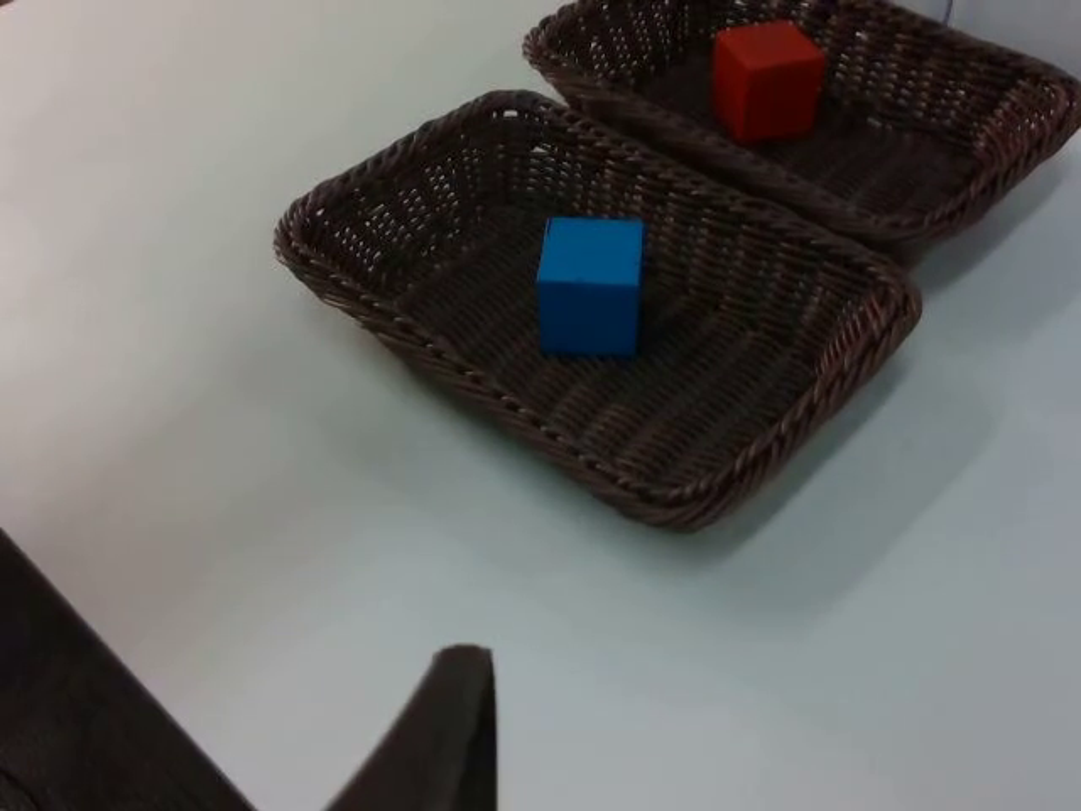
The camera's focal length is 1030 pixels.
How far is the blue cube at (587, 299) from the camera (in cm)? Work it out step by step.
Physical size: about 6.9 cm
Opposite edges: (586, 353), (591, 218)
Size in the image = sqrt((591 - 586)^2 + (353 - 218)^2) = 135 px
Distance from the camera = focal length * physical size / size in the image = 1030 * 6.9 / 135 = 52.6 cm
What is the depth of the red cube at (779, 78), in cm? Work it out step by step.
Physical size: about 6.7 cm
Opposite edges: (713, 89), (825, 72)
Size in the image = sqrt((825 - 713)^2 + (89 - 72)^2) = 113 px
Distance from the camera = focal length * physical size / size in the image = 1030 * 6.7 / 113 = 61.1 cm
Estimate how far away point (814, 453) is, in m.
0.50
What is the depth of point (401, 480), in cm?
50.3
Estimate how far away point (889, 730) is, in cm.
41.0
